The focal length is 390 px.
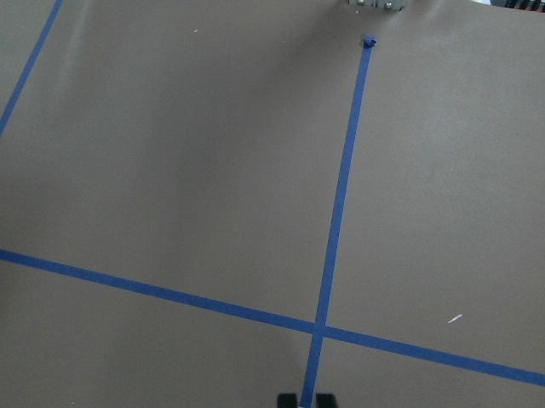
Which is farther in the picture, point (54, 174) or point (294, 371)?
point (54, 174)

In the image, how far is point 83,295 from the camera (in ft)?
1.283

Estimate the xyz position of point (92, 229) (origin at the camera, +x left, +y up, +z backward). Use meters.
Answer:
(0.189, -0.028, -0.411)

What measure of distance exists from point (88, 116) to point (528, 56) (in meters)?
0.503

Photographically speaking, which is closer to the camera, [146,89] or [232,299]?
[232,299]

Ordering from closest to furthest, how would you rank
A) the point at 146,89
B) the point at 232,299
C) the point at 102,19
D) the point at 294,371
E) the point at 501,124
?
the point at 294,371, the point at 232,299, the point at 501,124, the point at 146,89, the point at 102,19

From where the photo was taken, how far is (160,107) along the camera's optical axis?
1.477 ft

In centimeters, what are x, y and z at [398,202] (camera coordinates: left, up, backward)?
(-12.6, 0.0, -39.9)

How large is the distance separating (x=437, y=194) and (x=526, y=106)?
0.144 metres

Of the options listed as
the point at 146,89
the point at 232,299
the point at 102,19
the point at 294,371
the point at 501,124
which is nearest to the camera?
the point at 294,371

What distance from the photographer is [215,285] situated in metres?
0.385

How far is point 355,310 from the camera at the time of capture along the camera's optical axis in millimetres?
370

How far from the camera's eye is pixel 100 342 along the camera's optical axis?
1.235 ft

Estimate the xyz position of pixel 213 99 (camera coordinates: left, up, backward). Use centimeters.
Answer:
(6.9, 11.9, -44.9)

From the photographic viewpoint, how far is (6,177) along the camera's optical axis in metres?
0.436

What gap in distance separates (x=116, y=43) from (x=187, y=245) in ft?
0.896

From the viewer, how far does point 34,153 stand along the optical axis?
44.3 cm

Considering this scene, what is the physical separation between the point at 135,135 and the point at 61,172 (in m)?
0.090

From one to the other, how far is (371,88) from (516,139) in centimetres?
15.9

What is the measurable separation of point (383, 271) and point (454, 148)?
0.152 meters

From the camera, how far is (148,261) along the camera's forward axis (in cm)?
39.7

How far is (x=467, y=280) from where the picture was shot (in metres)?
0.371

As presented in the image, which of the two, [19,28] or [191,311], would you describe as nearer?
[191,311]
